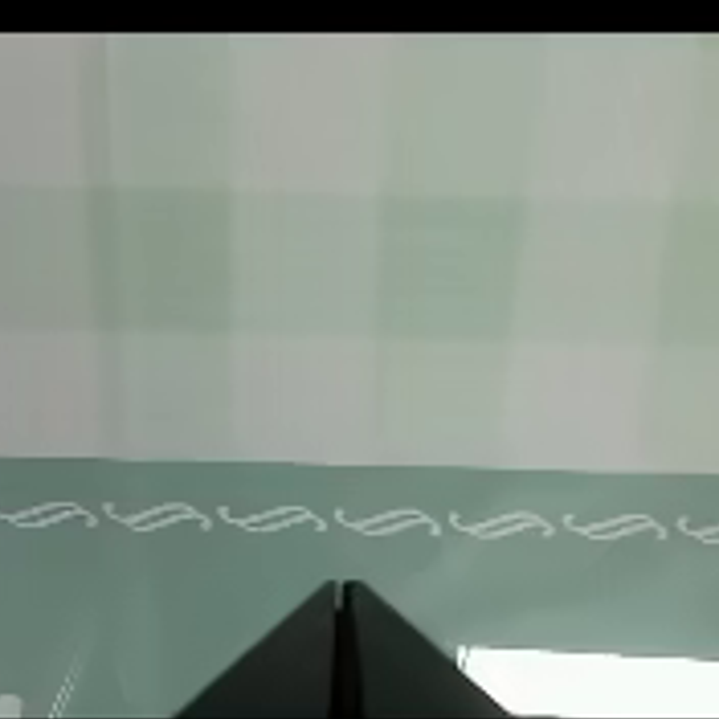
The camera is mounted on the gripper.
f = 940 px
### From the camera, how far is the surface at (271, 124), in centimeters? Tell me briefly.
Looking through the camera, the surface at (271, 124) is about 26.5 centimeters away.

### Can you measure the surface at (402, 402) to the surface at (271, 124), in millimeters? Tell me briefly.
From the surface at (402, 402) to the surface at (271, 124) it is 91 millimeters.

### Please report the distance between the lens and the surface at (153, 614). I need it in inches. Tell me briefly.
In camera coordinates, the surface at (153, 614) has a depth of 12.2 inches.

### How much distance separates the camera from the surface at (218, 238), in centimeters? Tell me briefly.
From the lens, the surface at (218, 238) is about 27.4 centimeters away.

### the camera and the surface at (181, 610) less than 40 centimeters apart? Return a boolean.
true

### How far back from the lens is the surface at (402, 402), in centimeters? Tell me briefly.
The surface at (402, 402) is at a depth of 29.2 centimeters.

